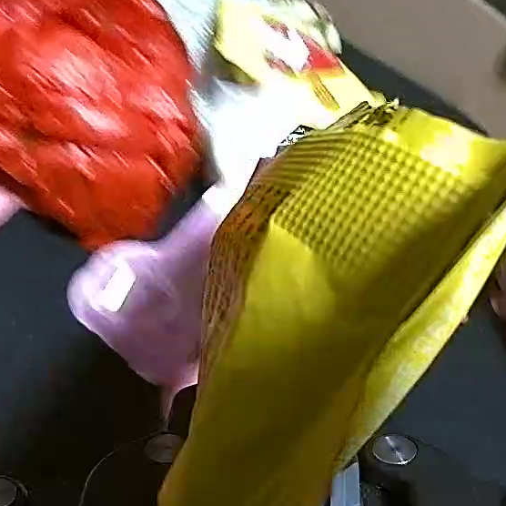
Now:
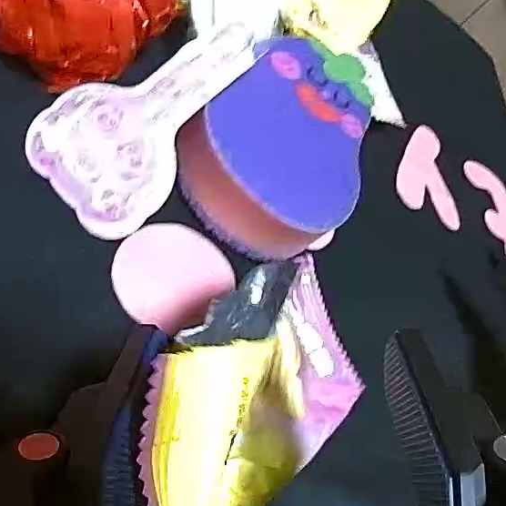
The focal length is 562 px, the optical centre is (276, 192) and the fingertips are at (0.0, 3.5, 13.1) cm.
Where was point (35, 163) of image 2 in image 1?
[86, 322]
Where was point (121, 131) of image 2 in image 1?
[156, 288]
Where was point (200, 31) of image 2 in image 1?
[215, 178]
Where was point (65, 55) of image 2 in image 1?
[97, 219]
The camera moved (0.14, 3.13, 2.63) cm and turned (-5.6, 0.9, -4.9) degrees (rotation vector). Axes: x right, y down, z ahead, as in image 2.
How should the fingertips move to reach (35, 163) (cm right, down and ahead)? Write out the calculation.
In image 1: (86, 322)
Lens distortion: too large to triangulate
Depth ≈ 17.1 cm
Right of the camera ≈ -7.8 cm
Down from the camera ≈ -0.9 cm
From the fingertips = (right, down, depth) − fingertips = (-7.8, -0.9, 17.1) − (0.0, 3.5, 13.1) = (-7.8, -4.4, 4.0) cm
Between the fingers? no
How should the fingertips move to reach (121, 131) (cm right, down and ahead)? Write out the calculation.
In image 1: (156, 288)
Lens distortion: small
With the camera's turn undone = (156, 288) rotated by (5.6, -0.9, 4.9) degrees = (143, 222)
Parallax in y = 222 − 131 = 91 px
Pixels from centre = 222 − 192 = 30 px
Depth = (focal length × move down − pixels from centre × move ahead) ÷ parallax = (562 × 3.13 − 30 × 2.63) ÷ 91 = (1759.06 − 78.9) ÷ 91 = 1680.16 ÷ 91 = 18.5 cm
Right of the camera ≈ -5.3 cm
Down from the camera ≈ -2.1 cm
From the fingertips = (right, down, depth) − fingertips = (-5.3, -2.1, 18.5) − (0.0, 3.5, 13.1) = (-5.3, -5.6, 5.4) cm
Between the fingers? no
